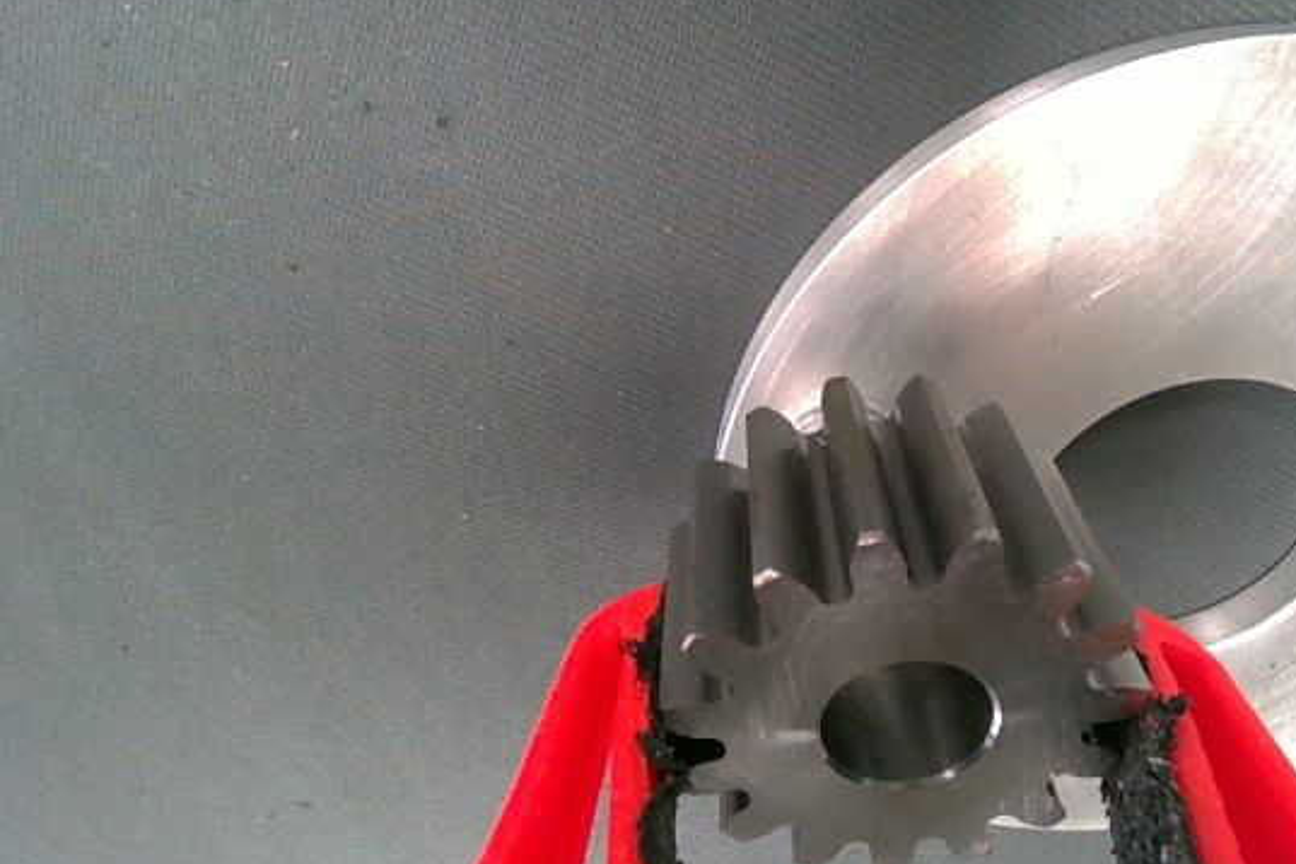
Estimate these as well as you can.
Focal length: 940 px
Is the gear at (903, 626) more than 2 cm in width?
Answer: yes
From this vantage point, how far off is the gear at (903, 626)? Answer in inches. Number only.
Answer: 2.9
